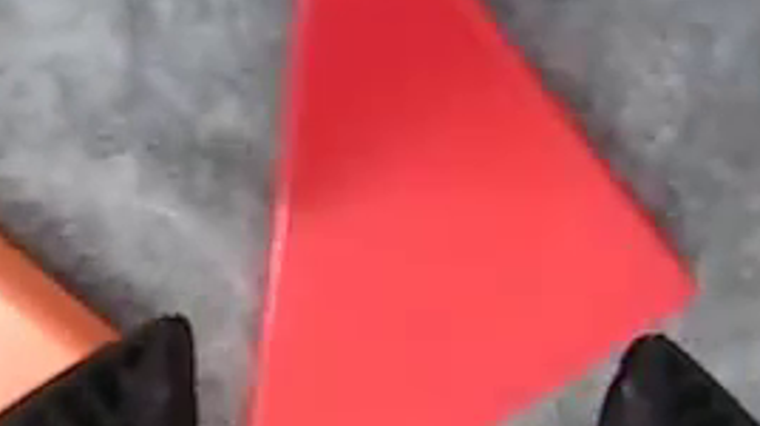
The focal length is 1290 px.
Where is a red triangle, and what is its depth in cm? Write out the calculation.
Position in the image: (460, 257)
Edge pixels: (279, 195), (660, 235)
Size in the image = sqrt((660 - 279)**2 + (235 - 195)**2) = 383 px
Real size ~ 4.4 cm
Depth = focal length * real size / size in the image = 1290 * 4.4 / 383 = 14.8 cm
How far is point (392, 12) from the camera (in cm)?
13.8
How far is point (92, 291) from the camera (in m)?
0.159
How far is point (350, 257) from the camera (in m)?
0.151
